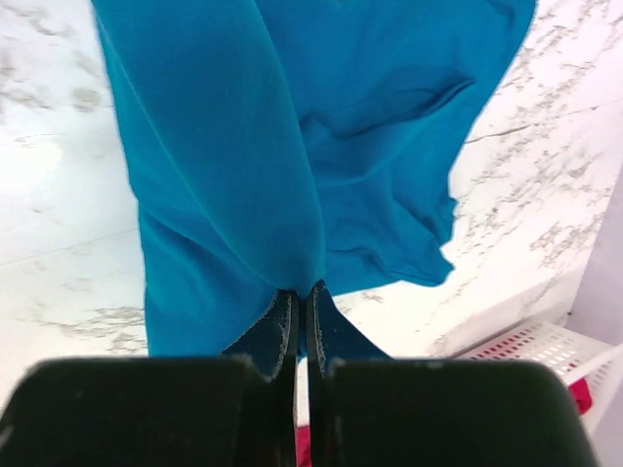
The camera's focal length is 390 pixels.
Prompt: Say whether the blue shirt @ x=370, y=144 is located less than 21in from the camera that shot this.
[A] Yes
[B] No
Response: [A]

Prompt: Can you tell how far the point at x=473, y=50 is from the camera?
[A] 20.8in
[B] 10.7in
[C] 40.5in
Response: [B]

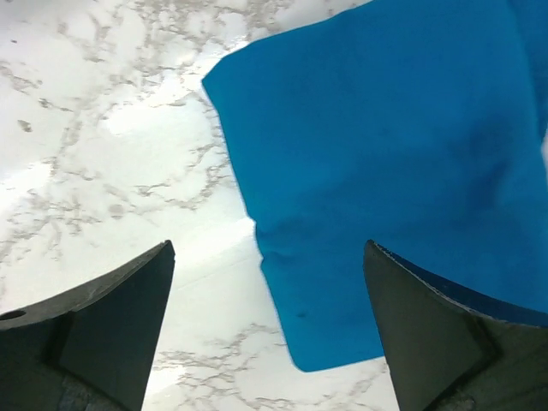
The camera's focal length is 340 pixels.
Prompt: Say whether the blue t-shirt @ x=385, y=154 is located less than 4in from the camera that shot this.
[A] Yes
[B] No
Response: [B]

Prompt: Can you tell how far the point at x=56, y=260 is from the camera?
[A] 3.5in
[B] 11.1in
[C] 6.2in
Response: [B]

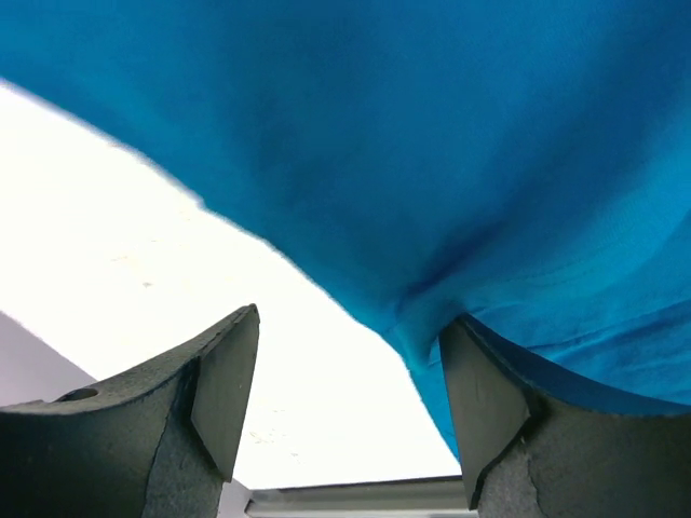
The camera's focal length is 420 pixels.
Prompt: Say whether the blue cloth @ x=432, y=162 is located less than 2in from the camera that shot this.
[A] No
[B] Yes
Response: [A]

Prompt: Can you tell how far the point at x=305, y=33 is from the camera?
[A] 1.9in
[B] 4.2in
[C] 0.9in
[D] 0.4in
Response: [B]

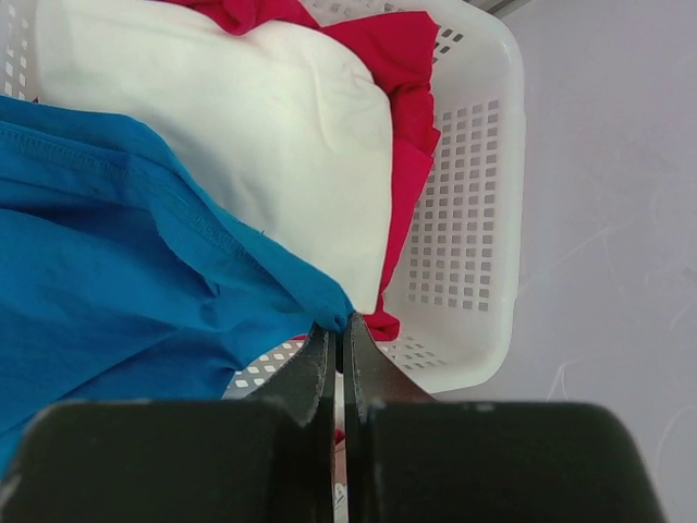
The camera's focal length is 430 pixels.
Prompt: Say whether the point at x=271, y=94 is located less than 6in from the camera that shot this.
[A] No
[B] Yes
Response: [A]

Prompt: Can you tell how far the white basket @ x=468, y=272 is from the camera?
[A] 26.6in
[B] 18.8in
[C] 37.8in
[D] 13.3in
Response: [D]

